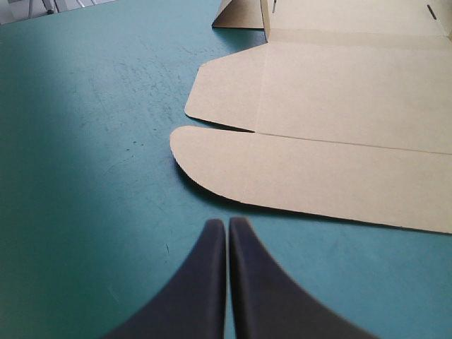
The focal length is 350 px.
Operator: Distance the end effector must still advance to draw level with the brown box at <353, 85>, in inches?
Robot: 14.8 inches in the pointing direction.
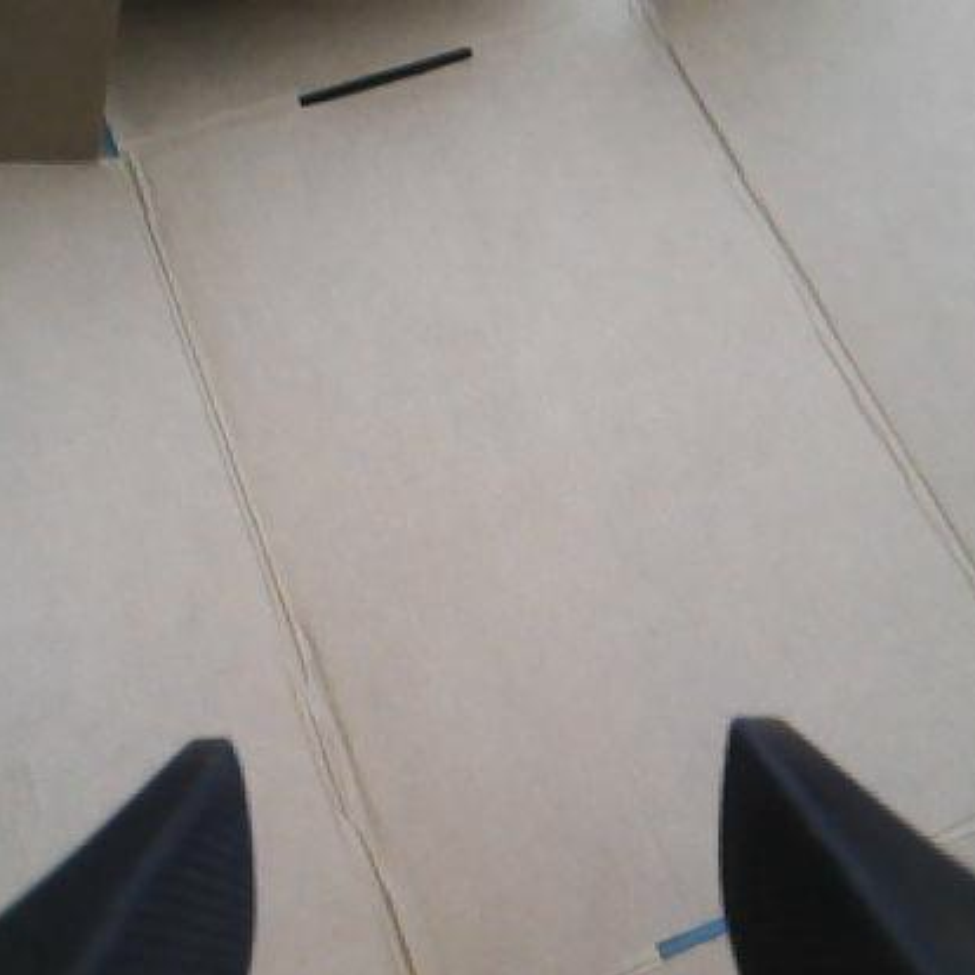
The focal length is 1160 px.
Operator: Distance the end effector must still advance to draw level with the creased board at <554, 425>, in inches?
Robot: 8.7 inches in the pointing direction.
